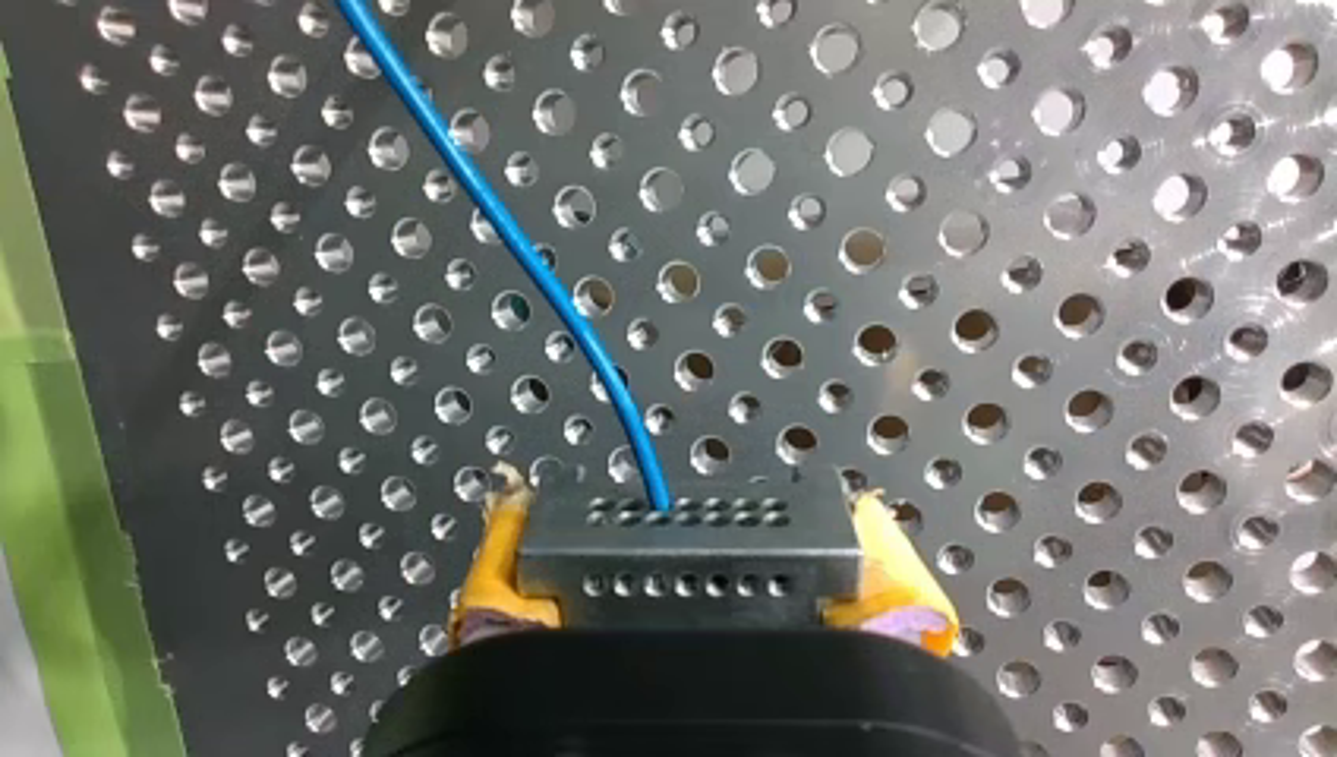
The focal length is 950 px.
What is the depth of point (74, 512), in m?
0.259
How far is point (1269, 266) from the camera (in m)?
0.184
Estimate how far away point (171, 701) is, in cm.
26.8
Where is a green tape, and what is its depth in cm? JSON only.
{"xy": [67, 544], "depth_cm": 26.2}
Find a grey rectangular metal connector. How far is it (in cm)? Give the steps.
Pixel: (736, 559)
Endpoints: (521, 554), (858, 550)
Size in the image = √((858 − 521)² + (554 − 550)²) = 337 px
True size ≈ 4.0 cm
Depth = focal length × true size / size in the image = 950 × 4.0 / 337 = 11.3 cm
